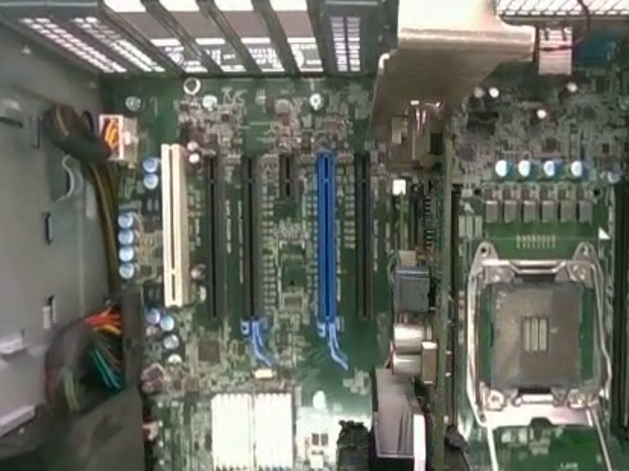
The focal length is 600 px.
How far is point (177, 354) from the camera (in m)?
0.334
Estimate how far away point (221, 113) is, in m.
0.328
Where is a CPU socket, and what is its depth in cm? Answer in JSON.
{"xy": [535, 312], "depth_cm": 33.3}
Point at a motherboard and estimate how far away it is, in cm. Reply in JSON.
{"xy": [278, 240], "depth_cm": 33.1}
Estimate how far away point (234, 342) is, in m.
0.333
